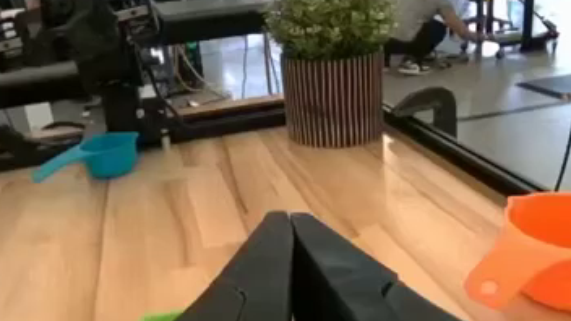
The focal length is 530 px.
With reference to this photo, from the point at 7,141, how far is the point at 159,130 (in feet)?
0.681

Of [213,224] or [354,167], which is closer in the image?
[213,224]

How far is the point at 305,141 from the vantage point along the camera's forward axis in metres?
0.702

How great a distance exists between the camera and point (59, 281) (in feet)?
1.453

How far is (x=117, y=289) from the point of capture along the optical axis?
0.425m

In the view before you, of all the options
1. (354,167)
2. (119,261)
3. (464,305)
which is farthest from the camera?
(354,167)

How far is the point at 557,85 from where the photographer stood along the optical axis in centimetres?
408.8

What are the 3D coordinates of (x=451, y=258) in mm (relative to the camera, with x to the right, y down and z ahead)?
(133, 79, 439)

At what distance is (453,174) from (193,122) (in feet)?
1.290

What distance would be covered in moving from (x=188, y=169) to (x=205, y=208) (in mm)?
119

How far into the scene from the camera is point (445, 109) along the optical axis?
0.749 meters

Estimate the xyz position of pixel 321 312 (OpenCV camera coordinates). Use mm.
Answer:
(5, 23, 80)

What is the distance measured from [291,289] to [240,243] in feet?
1.360

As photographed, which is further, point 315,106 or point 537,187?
point 315,106

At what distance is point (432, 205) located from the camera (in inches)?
20.67

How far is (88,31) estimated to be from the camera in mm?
513

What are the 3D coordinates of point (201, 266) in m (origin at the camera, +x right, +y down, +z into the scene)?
(-0.072, 0.091, 0.451)

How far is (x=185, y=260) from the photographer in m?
0.461

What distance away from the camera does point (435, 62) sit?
5.139 metres

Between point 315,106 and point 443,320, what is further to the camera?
point 315,106

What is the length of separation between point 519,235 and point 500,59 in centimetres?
511.9

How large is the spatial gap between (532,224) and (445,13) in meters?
4.649

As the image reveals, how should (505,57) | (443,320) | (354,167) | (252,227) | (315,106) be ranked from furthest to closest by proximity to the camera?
(505,57) > (315,106) > (354,167) > (252,227) > (443,320)
